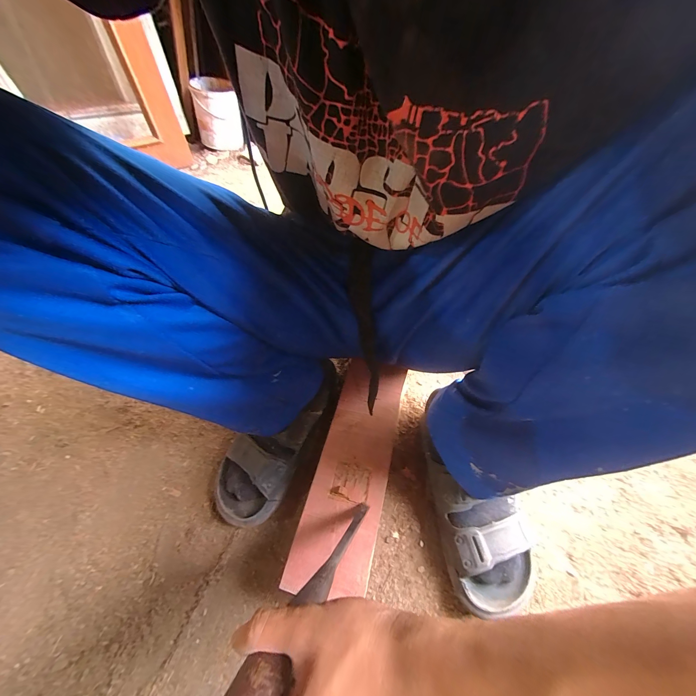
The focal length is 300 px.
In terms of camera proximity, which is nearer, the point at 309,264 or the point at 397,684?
the point at 397,684

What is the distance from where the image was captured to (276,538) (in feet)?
1.368

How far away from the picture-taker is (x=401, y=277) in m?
0.300

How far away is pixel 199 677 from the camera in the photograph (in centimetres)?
33.3

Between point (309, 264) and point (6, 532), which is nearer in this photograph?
point (309, 264)

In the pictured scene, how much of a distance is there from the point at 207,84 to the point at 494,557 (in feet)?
5.631

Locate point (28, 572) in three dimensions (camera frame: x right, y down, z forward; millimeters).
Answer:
(-421, 296, 400)

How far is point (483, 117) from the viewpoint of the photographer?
0.143 metres

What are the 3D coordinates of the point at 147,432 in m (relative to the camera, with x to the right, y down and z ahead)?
(-0.346, 0.146, 0.525)

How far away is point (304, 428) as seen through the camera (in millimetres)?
452

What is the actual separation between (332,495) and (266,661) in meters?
0.219

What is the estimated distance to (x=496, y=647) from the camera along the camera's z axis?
146 mm

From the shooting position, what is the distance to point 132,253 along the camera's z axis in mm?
192

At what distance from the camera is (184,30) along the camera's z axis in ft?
3.749

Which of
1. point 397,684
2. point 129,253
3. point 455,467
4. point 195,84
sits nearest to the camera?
point 397,684

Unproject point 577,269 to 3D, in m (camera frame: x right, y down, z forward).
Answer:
(0.119, -0.041, 0.158)

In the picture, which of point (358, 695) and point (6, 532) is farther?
point (6, 532)

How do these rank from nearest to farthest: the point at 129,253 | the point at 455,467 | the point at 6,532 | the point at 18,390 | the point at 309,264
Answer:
the point at 129,253
the point at 309,264
the point at 455,467
the point at 6,532
the point at 18,390

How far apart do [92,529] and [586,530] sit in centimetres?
69.1

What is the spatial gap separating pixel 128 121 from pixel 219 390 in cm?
147.4

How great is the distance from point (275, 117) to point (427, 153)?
0.470ft

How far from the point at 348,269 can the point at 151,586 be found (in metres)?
0.464

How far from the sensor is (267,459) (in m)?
0.431
